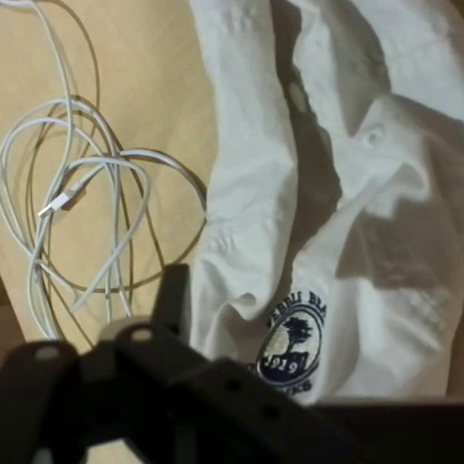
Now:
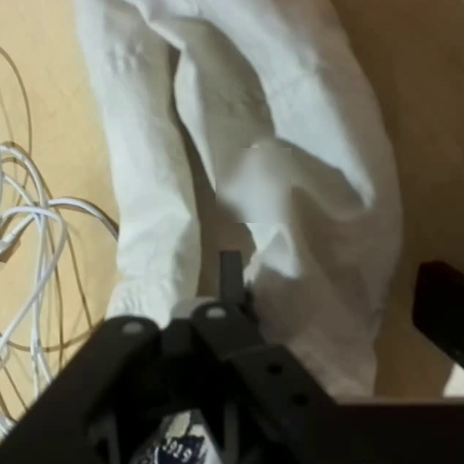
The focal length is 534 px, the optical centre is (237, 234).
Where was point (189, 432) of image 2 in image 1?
[291, 349]
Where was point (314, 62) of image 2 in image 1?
[445, 28]
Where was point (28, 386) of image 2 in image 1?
[93, 324]
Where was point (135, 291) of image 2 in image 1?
[227, 232]
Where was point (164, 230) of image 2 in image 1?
[266, 176]
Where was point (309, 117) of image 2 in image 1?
[436, 76]
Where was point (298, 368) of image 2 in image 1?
on the gripper
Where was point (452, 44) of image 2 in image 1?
out of view
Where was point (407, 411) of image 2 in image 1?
on the gripper
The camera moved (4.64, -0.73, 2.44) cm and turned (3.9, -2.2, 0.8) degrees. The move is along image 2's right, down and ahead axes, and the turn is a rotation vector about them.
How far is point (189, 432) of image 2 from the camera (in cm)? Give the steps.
Match in image 1: (291, 349)
Lens distortion: small
Corrected for the turn = (291, 349) rotated by (-3.9, 2.2, -0.8) degrees = (315, 387)
Disparity in x = 315 − 189 = 126 px
Pixels from centre = 315 − 237 = 78 px
Depth = (focal length × move right − pixels from centre × move ahead) / disparity = (534 × 4.64 − 78 × 2.44) / 126 = (2477.76 − 190.32) / 126 = 2287.44 / 126 = 18.2 cm
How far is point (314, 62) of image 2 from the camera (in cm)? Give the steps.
Match in image 1: (445, 28)
Lens distortion: small
Corrected for the turn = (445, 28) rotated by (-3.9, 2.2, -0.8) degrees = (461, 63)
Disparity in x = 461 − 314 = 147 px
Pixels from centre = 461 − 237 = 224 px
Depth = (focal length × move right − pixels from centre × move ahead) / disparity = (534 × 4.64 − 224 × 2.44) / 147 = (2477.76 − 546.56) / 147 = 1931.2 / 147 = 13.1 cm
